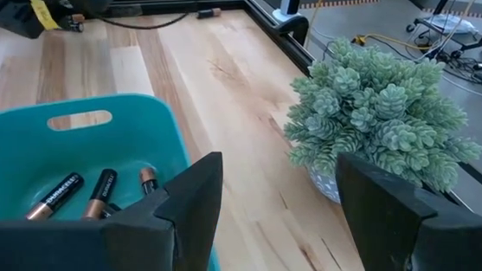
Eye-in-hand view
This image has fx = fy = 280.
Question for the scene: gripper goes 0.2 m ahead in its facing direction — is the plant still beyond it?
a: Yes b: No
b: No

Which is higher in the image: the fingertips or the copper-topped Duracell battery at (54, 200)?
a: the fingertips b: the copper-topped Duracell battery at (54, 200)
a: the fingertips

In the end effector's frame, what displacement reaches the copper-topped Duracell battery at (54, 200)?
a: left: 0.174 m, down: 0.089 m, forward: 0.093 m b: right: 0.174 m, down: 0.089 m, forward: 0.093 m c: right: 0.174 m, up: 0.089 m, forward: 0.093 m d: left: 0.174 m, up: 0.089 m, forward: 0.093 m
a: left: 0.174 m, down: 0.089 m, forward: 0.093 m

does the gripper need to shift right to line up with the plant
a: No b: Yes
b: Yes

